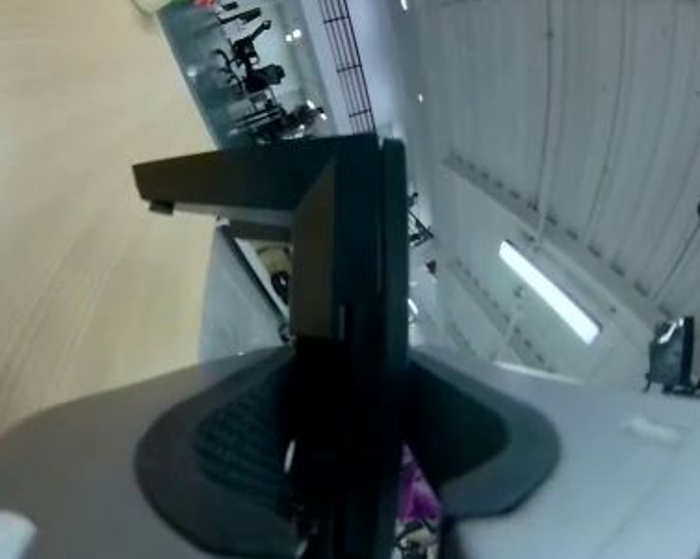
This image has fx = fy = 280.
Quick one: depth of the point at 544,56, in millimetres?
1300 millimetres
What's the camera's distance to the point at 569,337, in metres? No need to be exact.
2.45 metres
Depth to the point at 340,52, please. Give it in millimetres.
5273 millimetres
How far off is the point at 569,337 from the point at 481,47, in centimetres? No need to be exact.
283 centimetres
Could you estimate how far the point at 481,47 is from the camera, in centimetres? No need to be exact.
172 centimetres
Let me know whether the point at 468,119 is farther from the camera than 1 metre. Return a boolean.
True
